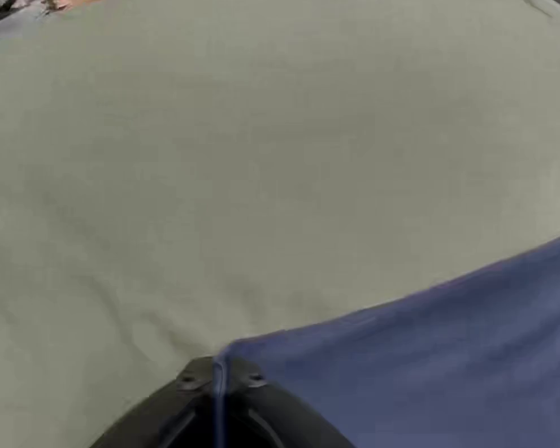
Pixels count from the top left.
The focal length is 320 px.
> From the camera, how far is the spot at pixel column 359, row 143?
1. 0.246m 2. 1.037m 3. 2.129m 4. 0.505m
1
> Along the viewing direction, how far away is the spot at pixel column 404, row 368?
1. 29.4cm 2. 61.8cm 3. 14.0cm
3
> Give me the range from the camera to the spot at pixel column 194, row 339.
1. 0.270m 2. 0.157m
2
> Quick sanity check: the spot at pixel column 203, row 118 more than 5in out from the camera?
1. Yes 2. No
1
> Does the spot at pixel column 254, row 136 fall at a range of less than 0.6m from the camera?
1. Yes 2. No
1
